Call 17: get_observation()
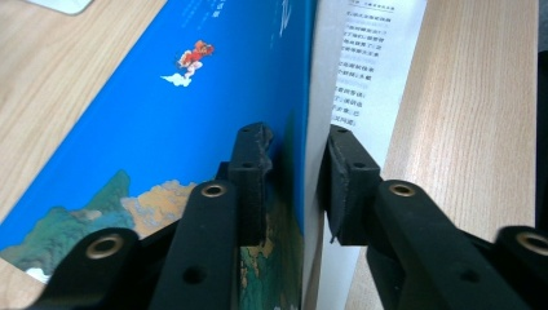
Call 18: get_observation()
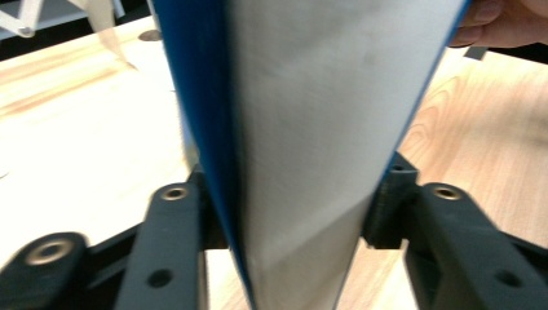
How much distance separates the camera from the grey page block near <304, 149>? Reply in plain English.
Looks like 6.1 centimetres.
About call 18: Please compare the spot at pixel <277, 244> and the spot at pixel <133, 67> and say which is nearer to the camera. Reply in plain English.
The spot at pixel <277, 244>, by the look of it.
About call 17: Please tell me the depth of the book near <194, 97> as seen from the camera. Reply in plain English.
The depth is 19.0 centimetres.
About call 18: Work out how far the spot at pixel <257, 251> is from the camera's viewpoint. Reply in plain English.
I'd say 8.2 centimetres.
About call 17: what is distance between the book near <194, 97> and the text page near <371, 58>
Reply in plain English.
Roughly 12.7 centimetres.
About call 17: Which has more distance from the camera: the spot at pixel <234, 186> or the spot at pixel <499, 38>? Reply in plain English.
The spot at pixel <499, 38> is deeper.
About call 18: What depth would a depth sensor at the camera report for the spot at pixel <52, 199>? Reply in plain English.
The spot at pixel <52, 199> sits about 20.5 centimetres away.
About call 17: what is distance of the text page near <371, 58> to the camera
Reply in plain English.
Somewhere near 19.8 centimetres.
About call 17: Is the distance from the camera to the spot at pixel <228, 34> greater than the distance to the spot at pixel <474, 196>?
Yes
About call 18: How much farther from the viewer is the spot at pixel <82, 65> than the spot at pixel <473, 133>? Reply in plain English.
Estimated 10.2 centimetres.
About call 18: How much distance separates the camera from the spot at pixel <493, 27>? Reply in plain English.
15.8 centimetres from the camera.
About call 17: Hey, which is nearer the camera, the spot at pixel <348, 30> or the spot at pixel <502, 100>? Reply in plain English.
The spot at pixel <502, 100> is closer to the camera.
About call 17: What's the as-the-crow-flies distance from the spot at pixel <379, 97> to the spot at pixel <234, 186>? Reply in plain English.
roughly 14.1 centimetres
